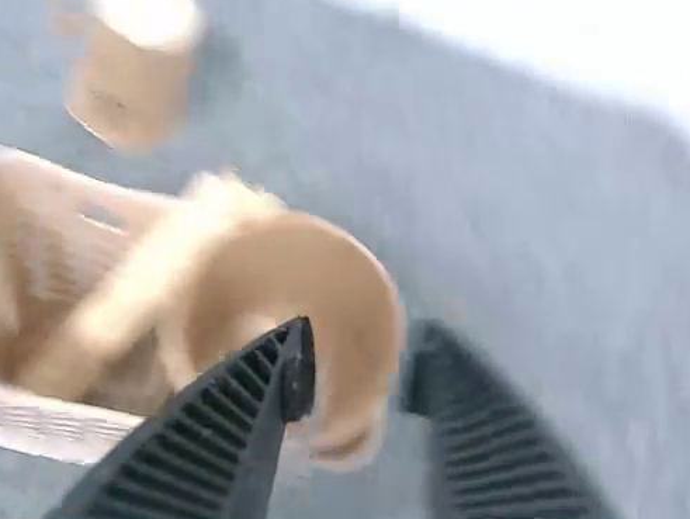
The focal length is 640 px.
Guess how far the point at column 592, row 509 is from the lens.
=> It's about 8.5 cm away.
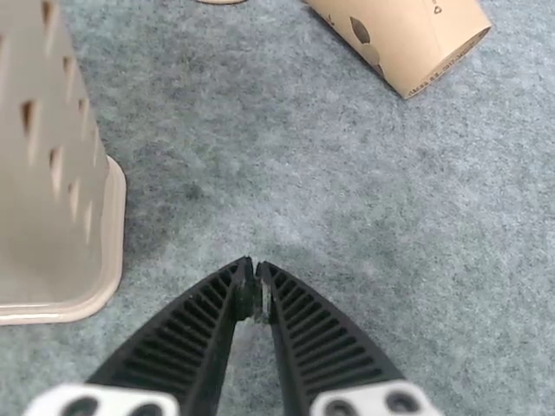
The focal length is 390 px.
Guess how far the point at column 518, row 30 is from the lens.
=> It's about 27.7 cm away.
